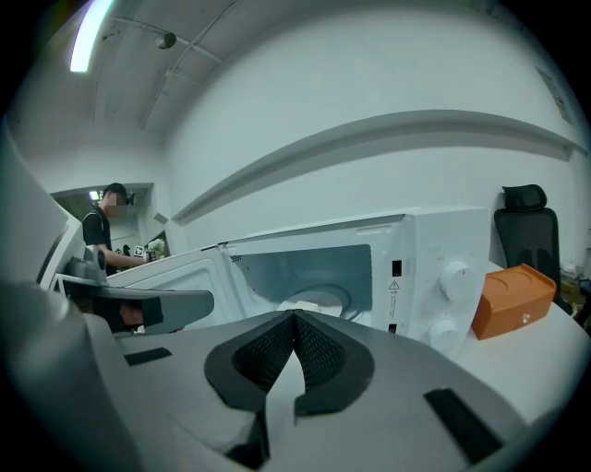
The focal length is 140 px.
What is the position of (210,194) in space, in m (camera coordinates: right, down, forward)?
(-0.891, -0.477, 1.290)

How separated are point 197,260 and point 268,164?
3.081 ft

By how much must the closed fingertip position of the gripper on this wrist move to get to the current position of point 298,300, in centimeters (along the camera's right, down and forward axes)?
(1.6, 11.6, 26.3)

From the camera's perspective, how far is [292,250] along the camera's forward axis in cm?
21.5

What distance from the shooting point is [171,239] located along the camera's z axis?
6.108 ft

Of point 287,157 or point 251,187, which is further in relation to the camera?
point 251,187

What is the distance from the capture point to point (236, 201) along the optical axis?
1.211m

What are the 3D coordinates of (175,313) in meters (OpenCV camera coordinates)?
(-0.122, 0.076, 0.107)

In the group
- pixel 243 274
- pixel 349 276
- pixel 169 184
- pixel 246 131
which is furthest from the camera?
pixel 169 184

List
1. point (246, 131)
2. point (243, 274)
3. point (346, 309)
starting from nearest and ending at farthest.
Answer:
point (346, 309) < point (243, 274) < point (246, 131)

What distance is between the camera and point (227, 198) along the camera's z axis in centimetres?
126.5

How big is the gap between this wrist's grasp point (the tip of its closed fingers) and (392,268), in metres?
0.141

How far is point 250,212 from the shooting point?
1161 mm

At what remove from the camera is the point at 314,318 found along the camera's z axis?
9.2 cm

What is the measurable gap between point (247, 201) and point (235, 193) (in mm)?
179

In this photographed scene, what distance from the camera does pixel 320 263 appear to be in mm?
493

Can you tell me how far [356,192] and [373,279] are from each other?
73.7cm

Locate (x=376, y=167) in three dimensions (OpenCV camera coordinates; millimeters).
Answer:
(468, -420, 691)

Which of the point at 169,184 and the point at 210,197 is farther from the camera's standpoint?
the point at 169,184

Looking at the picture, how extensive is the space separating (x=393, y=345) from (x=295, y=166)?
1.029 m

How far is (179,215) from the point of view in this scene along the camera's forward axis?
1.757 meters

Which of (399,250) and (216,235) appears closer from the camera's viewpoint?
(399,250)

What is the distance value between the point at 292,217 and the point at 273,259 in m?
0.568

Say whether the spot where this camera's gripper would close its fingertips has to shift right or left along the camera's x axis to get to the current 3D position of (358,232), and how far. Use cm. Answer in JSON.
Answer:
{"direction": "right", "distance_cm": 8.7}

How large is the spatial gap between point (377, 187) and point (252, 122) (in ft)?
3.215

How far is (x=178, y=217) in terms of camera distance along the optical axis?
182.0 cm

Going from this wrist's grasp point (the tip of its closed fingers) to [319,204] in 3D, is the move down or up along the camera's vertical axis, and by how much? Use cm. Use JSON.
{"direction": "up", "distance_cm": 28.4}
